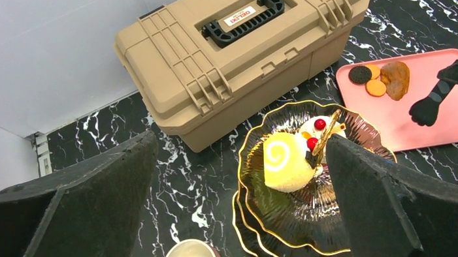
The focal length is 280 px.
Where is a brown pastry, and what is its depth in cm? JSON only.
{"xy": [395, 70], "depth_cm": 62.2}
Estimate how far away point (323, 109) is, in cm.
34.4
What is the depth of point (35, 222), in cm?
6.3
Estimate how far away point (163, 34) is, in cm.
48.6
